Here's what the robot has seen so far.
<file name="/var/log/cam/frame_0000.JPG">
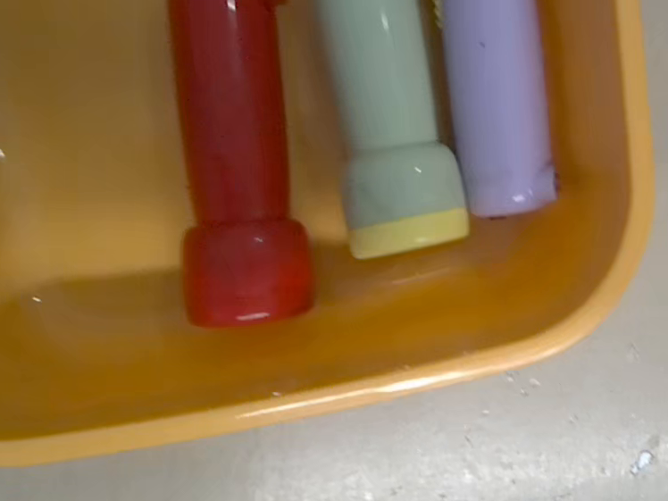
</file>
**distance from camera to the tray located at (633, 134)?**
about 17.3 cm

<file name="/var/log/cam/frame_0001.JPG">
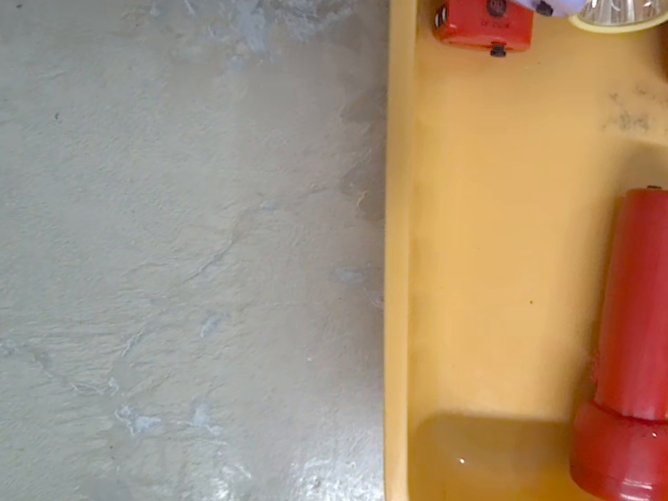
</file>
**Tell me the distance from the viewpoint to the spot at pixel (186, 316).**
about 26.5 cm

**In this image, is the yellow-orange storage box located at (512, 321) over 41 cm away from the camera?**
nope

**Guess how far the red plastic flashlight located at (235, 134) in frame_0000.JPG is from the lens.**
about 22.1 cm

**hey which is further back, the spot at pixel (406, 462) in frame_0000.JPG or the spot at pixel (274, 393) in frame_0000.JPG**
the spot at pixel (406, 462) in frame_0000.JPG

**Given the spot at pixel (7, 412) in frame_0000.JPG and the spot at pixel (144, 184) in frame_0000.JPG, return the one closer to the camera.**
the spot at pixel (7, 412) in frame_0000.JPG

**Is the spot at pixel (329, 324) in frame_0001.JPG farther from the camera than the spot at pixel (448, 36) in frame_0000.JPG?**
yep

